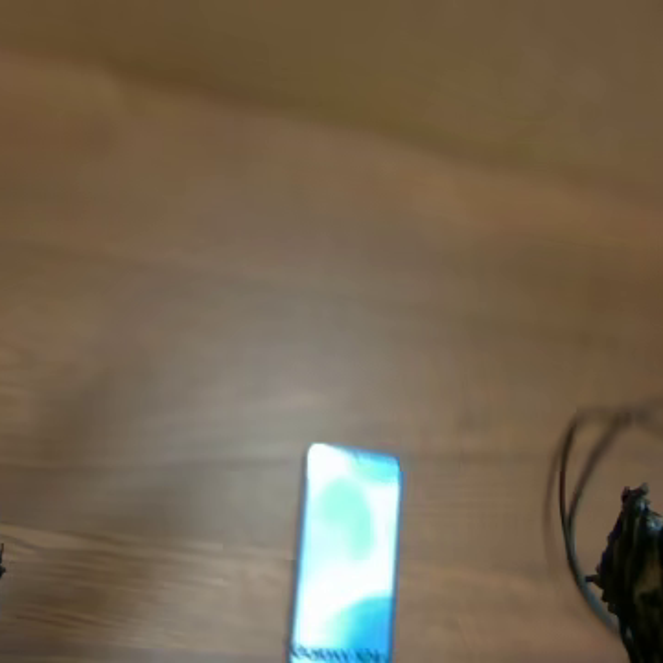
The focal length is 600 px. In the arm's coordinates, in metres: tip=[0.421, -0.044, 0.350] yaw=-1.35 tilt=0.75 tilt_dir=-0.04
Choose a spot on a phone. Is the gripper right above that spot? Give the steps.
Phone: pixel (345, 582)
Going straight down, the gripper lands at: (164, 505)
Gap right in the picture: about 0.135 m
Gap up in the picture: about -0.055 m
Picture right, in the arm's axes = (cos(yaw), sin(yaw)) = (cos(-1.35), sin(-1.35)) = (0.219, -0.976)
Picture up, in the arm's axes = (-sin(yaw), cos(yaw)) = (0.976, 0.219)
Move = gap right * picture right + gap up * picture up = 0.135 * (0.219, -0.976) + (-0.055) * (0.976, 0.219) = (-0.024, -0.144) m
Goal = tip + move = (0.421, -0.044) + (-0.024, -0.144) = (0.397, -0.188) m
Length of the move = sqrt((-0.024)^2 + (-0.144)^2) = 0.146 m
Lined up (within 0.02 m)? 0.146 >= 0.02, so no
